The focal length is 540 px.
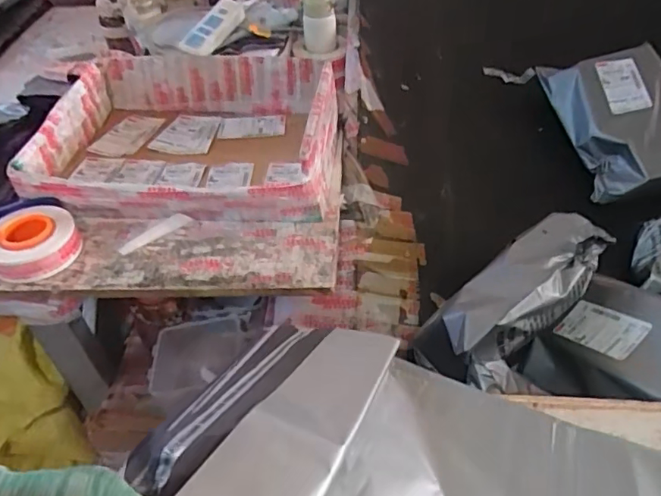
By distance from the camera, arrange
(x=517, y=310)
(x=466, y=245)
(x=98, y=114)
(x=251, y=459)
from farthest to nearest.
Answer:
(x=98, y=114)
(x=466, y=245)
(x=517, y=310)
(x=251, y=459)

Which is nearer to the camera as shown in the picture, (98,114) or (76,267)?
(76,267)

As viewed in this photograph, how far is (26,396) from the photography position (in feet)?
3.431

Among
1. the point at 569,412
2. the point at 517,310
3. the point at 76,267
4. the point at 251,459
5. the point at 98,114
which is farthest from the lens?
the point at 98,114

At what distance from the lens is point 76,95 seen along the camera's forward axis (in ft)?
3.363

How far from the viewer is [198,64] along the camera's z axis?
105.9cm

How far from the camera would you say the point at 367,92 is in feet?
3.480

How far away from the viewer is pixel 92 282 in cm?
81.5

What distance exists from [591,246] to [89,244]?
31.29 inches

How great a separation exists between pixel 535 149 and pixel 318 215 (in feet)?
1.361

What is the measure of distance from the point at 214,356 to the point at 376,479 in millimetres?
627

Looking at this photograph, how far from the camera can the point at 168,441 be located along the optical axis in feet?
1.497

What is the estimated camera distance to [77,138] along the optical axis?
39.66 inches

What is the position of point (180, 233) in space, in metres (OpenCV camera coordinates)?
(-0.239, -0.022, 0.872)

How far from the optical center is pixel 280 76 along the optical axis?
104.2cm

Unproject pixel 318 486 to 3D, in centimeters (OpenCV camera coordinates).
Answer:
(-0.9, 19.6, 44.4)

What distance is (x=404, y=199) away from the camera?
97.7 centimetres

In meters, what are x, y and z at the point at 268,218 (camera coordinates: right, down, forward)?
(-0.098, -0.047, 0.871)

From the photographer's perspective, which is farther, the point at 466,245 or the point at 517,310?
the point at 466,245

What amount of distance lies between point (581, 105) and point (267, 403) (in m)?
0.923

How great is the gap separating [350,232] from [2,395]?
742mm

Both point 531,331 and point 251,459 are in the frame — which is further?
point 531,331
